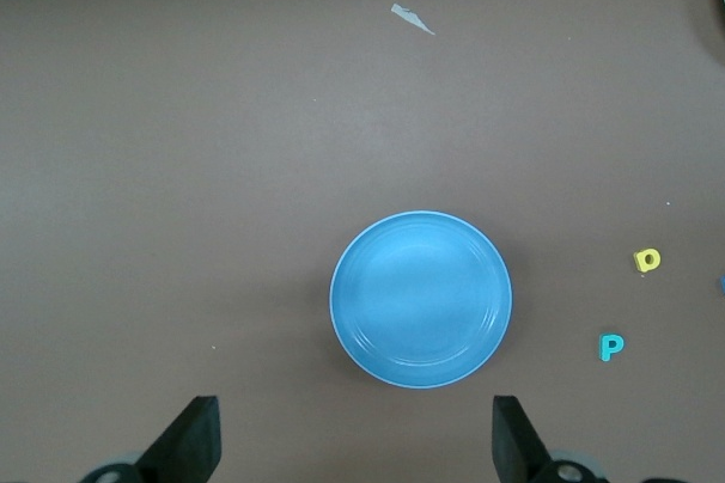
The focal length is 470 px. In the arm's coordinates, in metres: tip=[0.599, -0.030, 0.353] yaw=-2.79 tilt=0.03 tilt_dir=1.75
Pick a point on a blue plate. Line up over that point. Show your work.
Blue plate: pixel (421, 300)
Where the gripper would land: (379, 250)
Gap right in the image ≈ 0.046 m
Gap up in the image ≈ -0.058 m
Image right, in the arm's axes = (cos(yaw), sin(yaw)) = (cos(-2.79), sin(-2.79)) = (-0.939, -0.344)
Image up, in the arm's axes = (-sin(yaw), cos(yaw)) = (0.344, -0.939)
Move = gap right · image right + gap up · image up = 0.046 · (-0.939, -0.344) + (-0.058) · (0.344, -0.939) = (-0.063, 0.039) m
Target = tip + move = (0.599, -0.030) + (-0.063, 0.039) = (0.536, 0.009) m
Length of the move = √((-0.063)² + 0.039²) = 0.074 m
Lined up already (within 0.02 m)? 0.074 ≥ 0.02, so no
